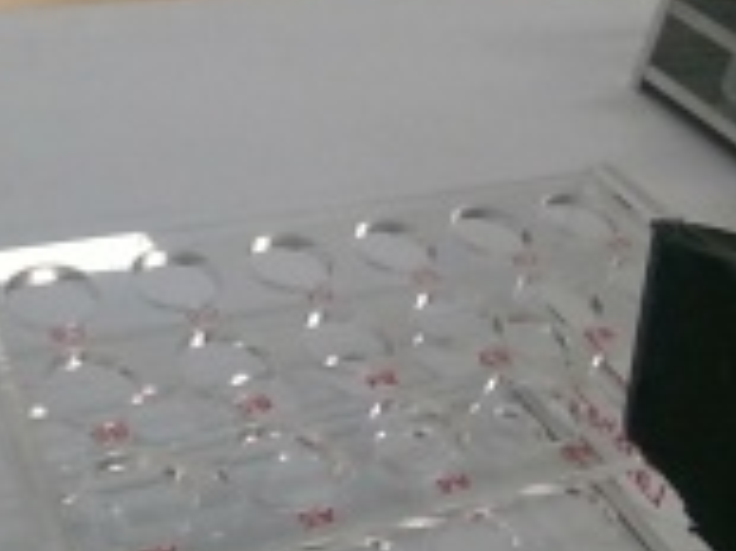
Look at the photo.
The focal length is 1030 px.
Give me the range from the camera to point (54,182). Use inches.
It's roughly 13.1 in from the lens.

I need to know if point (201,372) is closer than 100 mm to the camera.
No

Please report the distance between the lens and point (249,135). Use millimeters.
Roughly 381 mm from the viewpoint.

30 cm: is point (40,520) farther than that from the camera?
No

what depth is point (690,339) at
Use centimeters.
Close to 10.4 cm.

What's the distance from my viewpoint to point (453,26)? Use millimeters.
Looks like 495 mm.

